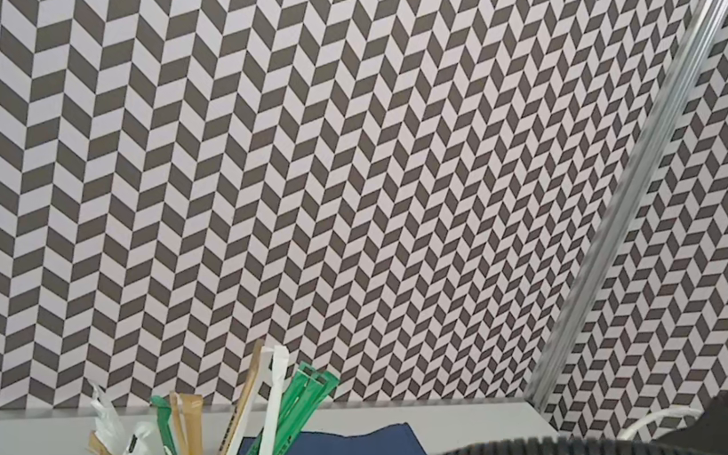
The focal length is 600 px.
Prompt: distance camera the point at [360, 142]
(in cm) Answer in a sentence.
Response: From where the picture was taken, the point at [360, 142] is about 72.2 centimeters away.

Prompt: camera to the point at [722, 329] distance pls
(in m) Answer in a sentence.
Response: Along the camera's viewing axis, the point at [722, 329] is 0.843 meters out.

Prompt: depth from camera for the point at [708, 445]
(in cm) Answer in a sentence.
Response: The camera is separated from the point at [708, 445] by 16.5 centimeters.

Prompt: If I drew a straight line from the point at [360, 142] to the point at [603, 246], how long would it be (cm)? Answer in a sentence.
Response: Measured point to point, the point at [360, 142] and the point at [603, 246] are 51.2 centimeters apart.

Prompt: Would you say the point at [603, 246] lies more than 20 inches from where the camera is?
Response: yes

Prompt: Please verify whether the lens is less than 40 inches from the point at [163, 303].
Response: yes

